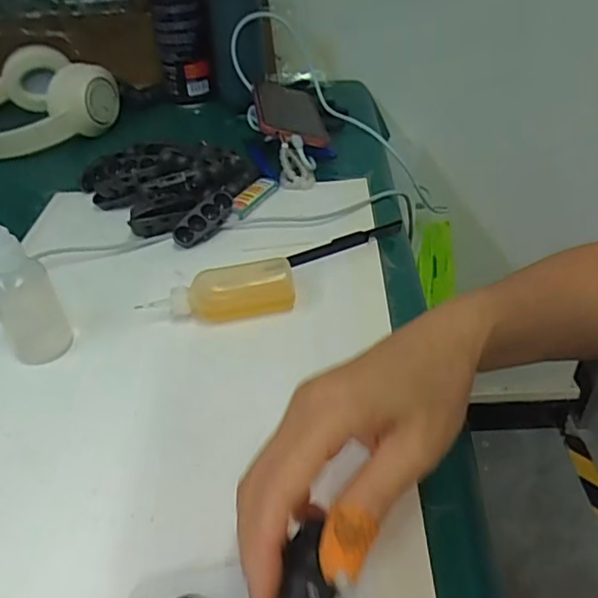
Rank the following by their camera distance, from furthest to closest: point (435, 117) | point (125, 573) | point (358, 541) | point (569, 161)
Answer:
point (569, 161) > point (435, 117) > point (125, 573) > point (358, 541)

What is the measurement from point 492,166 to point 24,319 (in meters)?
0.875

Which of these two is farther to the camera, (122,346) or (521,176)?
(521,176)

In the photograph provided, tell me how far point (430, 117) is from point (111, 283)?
607mm

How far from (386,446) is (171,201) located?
1.181 ft

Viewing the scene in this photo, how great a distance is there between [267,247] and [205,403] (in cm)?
17.2

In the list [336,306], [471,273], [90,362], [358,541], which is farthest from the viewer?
[471,273]

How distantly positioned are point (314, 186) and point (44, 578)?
39.9 centimetres

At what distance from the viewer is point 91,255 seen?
480mm

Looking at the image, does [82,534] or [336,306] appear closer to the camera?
[82,534]

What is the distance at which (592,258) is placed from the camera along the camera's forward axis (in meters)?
0.355

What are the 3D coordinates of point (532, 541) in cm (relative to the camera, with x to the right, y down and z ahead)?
(45.6, 47.3, 111.7)

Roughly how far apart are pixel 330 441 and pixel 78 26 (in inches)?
27.70

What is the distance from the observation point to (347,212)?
20.42 inches

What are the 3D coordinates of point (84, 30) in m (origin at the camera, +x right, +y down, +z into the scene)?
(-0.272, -0.340, 0.719)

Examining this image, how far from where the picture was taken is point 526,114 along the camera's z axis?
89.3cm

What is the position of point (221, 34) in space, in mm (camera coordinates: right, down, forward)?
(-95, -323, 692)

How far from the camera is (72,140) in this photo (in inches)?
26.36

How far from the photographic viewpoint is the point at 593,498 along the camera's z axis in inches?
47.35

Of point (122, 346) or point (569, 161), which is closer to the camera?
point (122, 346)

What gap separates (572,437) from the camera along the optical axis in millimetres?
1317

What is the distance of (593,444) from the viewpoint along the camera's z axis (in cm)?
129.4

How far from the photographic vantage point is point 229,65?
71.4cm
